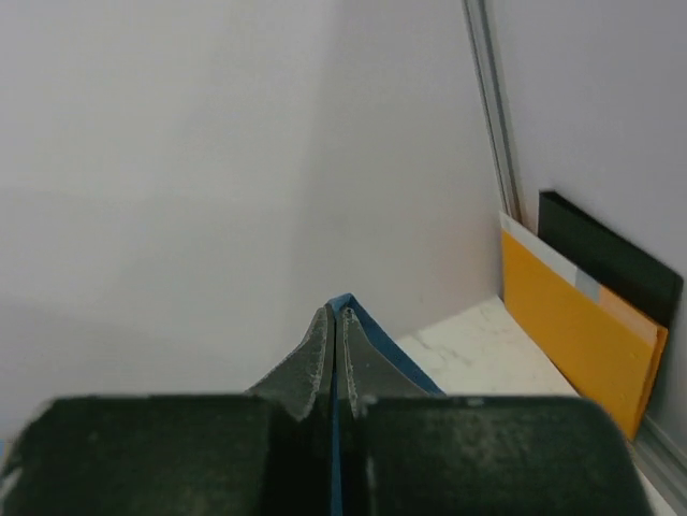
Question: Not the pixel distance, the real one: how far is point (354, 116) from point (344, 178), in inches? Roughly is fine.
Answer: My estimate is 4 in.

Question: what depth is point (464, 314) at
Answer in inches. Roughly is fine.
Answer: The camera is 35 in from point (464, 314).

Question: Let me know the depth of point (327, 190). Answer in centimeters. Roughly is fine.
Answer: Roughly 69 cm.

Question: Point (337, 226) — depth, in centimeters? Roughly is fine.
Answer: 73 cm.

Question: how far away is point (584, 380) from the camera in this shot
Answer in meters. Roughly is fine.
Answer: Maybe 0.66 m.

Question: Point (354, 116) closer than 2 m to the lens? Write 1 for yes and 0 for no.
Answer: 1

